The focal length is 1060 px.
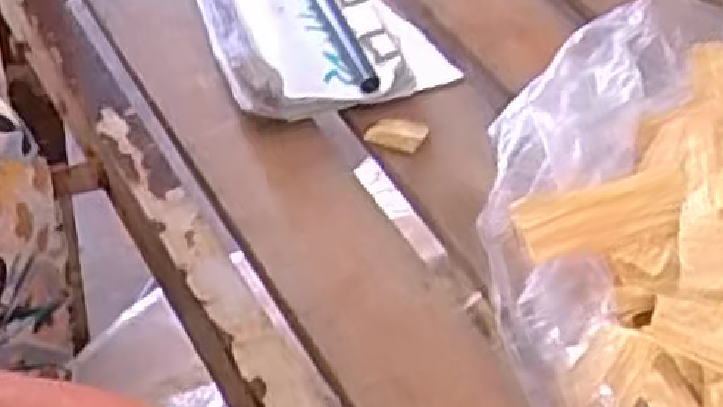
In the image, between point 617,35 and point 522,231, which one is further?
point 617,35

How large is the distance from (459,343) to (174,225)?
0.387 ft

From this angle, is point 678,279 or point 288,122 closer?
point 678,279

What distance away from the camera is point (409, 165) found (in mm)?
445

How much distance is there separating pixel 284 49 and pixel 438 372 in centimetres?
16.3

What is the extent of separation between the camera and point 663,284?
376mm

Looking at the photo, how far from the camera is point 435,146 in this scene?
452 millimetres

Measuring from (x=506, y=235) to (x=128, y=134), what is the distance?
0.163 m

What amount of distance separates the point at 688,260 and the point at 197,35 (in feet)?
0.770

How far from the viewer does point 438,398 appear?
37.4 cm

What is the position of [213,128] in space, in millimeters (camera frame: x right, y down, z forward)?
(-63, -32, 444)

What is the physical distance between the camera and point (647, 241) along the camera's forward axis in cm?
38.3

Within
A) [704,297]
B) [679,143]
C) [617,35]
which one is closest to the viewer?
[704,297]

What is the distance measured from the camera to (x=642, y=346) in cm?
36.4

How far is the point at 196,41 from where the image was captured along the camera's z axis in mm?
478

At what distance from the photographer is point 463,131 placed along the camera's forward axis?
1.505ft

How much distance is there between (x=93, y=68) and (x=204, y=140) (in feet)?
0.221

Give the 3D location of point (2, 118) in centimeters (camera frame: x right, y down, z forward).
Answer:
(-11.6, -2.7, 33.2)

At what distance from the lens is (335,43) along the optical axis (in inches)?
18.96

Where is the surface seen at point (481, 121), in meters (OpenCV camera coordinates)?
(0.052, -0.036, 0.467)

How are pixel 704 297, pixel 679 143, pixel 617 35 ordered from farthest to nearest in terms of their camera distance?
pixel 617 35, pixel 679 143, pixel 704 297

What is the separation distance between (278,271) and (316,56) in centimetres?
11.5

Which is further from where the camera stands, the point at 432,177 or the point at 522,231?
the point at 432,177
